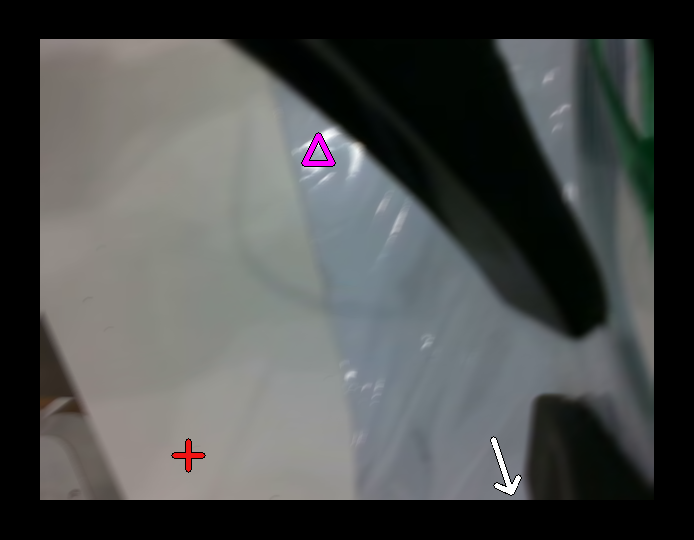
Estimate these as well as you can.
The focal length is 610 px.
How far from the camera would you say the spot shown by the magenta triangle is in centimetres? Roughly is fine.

35 cm

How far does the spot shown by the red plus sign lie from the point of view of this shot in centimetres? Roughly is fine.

34 cm

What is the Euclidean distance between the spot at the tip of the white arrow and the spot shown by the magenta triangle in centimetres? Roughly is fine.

21 cm

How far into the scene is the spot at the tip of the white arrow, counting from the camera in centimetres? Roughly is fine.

29 cm

